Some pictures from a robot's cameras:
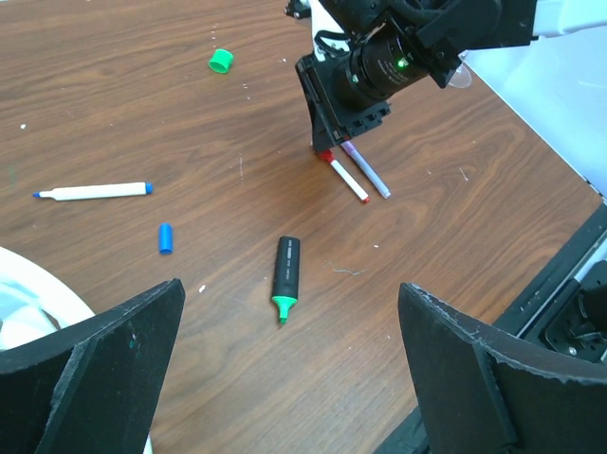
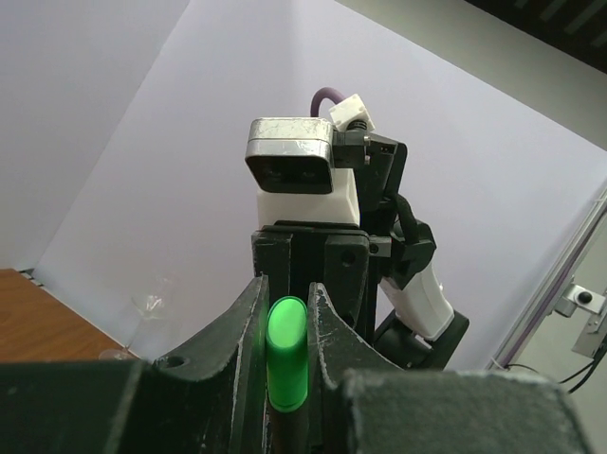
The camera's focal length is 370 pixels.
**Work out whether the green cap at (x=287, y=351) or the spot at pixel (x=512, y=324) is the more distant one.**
spot at pixel (x=512, y=324)

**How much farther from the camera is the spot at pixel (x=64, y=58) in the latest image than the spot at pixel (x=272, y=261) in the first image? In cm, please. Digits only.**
27.7

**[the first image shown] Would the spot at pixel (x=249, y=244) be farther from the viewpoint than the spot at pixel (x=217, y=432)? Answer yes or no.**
Yes.

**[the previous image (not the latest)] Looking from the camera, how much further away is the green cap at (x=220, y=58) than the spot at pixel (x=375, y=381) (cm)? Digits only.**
13.0

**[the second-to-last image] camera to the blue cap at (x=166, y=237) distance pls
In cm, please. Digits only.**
38.3

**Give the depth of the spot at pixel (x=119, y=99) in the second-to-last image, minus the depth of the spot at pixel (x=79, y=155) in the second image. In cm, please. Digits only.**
-40.4

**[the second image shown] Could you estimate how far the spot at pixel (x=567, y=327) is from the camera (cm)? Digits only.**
124.8

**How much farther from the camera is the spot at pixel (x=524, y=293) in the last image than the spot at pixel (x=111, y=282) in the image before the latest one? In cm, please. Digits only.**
41.7

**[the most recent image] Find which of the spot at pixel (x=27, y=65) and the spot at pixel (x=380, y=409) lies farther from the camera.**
spot at pixel (x=27, y=65)

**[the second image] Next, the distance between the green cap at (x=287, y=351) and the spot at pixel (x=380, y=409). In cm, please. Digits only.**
8.6

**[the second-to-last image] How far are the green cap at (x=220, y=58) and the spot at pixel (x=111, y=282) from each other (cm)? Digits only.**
33.7

